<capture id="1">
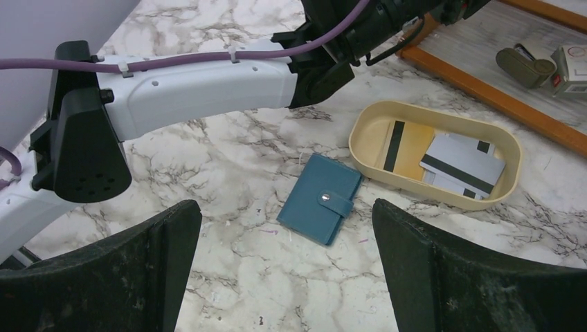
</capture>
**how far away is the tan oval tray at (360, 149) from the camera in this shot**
around 40.8 cm

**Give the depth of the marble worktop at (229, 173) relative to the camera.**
around 44.8 cm

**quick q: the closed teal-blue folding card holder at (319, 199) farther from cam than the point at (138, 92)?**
yes

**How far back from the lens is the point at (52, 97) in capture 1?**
around 26.7 cm

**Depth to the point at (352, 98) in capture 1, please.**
around 45.6 cm

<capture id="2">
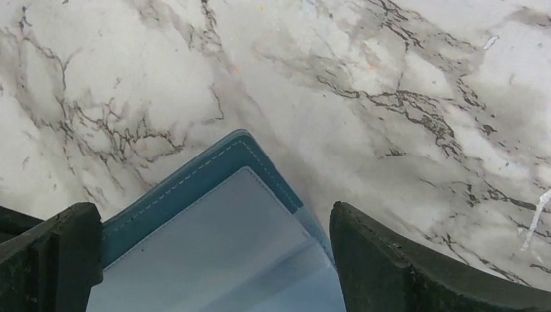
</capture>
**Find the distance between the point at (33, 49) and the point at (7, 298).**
around 22.2 cm

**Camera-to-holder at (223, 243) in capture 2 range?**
around 16.7 cm

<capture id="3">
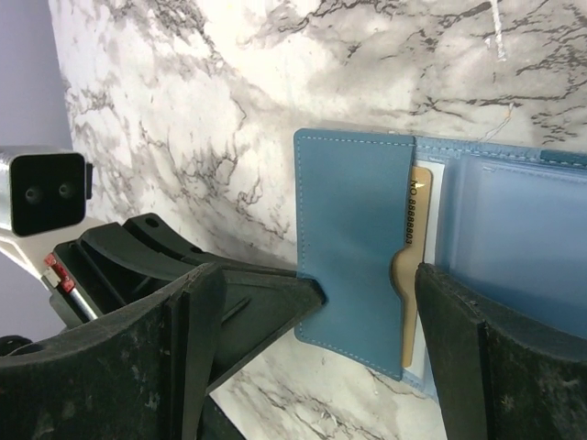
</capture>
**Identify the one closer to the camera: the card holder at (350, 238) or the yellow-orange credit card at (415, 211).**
the yellow-orange credit card

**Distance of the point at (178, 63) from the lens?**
around 26.9 cm

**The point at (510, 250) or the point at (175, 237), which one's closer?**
the point at (510, 250)

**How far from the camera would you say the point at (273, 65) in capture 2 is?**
around 20.8 cm

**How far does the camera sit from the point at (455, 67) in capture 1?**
around 41.0 cm

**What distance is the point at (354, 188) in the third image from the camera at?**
around 16.1 cm

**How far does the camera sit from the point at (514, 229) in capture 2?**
around 17.8 cm

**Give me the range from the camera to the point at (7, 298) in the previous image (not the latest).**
around 8.3 cm

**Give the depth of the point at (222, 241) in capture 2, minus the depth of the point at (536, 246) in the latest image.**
5.7 cm

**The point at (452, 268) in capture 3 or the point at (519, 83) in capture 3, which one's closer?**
the point at (519, 83) in capture 3

